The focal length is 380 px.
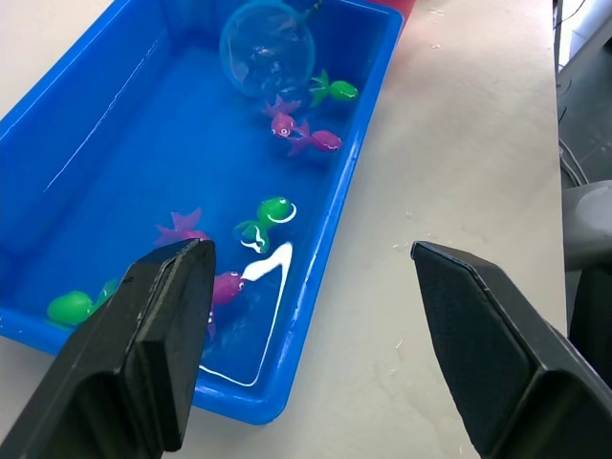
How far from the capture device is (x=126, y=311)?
0.062m

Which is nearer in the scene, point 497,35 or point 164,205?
point 164,205

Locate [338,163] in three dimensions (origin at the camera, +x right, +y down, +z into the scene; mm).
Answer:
(20, -36, 208)

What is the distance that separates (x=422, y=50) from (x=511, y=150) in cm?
14.3

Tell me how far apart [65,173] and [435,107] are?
0.301 m

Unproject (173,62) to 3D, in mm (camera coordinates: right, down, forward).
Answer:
(-100, -129, 292)

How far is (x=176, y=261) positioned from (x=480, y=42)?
0.445m

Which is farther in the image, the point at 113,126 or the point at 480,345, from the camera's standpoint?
the point at 113,126

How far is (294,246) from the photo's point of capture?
23.5 cm

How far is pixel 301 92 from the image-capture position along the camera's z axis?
0.287 meters

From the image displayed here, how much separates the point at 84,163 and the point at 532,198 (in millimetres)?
329

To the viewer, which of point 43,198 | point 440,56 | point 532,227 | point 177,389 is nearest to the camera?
point 177,389

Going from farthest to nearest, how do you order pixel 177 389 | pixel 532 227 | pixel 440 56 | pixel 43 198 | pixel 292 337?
1. pixel 440 56
2. pixel 532 227
3. pixel 43 198
4. pixel 292 337
5. pixel 177 389

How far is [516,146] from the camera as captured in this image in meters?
0.327

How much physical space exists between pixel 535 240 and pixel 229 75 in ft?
0.849

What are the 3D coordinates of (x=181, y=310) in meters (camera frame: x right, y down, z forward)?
(-0.021, 0.014, 0.067)

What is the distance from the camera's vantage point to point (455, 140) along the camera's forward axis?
327 millimetres

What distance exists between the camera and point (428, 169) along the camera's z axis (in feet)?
1.005

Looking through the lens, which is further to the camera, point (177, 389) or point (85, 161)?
point (85, 161)

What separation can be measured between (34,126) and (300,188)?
0.155 m

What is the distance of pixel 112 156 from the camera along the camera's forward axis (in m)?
0.249

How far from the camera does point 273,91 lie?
0.282 m

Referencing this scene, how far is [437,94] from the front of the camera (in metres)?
0.354
